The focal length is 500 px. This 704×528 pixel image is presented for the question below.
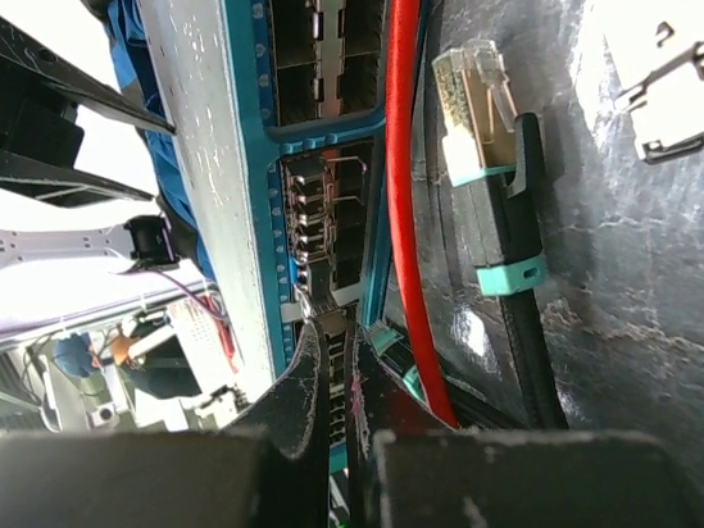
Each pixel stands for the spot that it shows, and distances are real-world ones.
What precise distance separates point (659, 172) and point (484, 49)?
0.035 meters

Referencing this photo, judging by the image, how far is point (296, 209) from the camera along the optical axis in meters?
0.129

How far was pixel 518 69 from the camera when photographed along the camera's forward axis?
8.7 centimetres

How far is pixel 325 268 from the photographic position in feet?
0.469

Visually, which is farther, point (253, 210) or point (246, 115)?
point (253, 210)

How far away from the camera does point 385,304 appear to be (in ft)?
0.593

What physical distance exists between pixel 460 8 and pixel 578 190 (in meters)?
0.043

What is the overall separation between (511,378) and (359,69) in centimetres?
8.0

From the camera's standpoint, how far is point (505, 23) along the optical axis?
87 millimetres

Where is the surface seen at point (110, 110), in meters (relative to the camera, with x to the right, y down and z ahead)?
(-0.161, -0.102, 0.332)

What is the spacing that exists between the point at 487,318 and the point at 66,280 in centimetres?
112.4

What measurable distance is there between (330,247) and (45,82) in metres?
0.280

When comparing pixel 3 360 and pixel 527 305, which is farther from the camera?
pixel 3 360

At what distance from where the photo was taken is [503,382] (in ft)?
0.397

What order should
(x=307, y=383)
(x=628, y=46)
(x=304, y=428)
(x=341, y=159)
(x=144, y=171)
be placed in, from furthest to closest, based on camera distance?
(x=144, y=171) → (x=341, y=159) → (x=307, y=383) → (x=304, y=428) → (x=628, y=46)

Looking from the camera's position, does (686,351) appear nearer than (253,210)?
Yes

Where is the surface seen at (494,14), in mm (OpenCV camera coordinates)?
(25, -44, 89)

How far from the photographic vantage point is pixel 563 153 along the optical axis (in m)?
0.083

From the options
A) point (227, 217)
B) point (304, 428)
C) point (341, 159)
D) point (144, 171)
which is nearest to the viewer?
point (304, 428)

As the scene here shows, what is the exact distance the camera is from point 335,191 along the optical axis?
0.434 feet

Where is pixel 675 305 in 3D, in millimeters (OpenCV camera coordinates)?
(46, 6, 71)

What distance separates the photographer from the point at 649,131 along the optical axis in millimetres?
55

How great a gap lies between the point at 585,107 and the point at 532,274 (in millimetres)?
29
